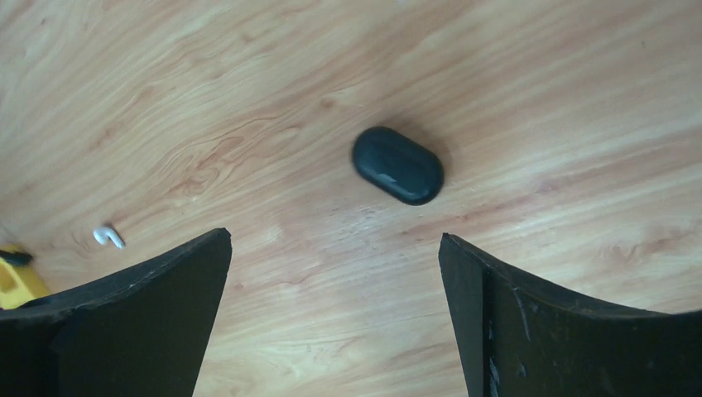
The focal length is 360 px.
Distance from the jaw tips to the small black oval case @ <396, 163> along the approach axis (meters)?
Estimated 0.086 m.
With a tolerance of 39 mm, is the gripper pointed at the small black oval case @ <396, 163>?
No
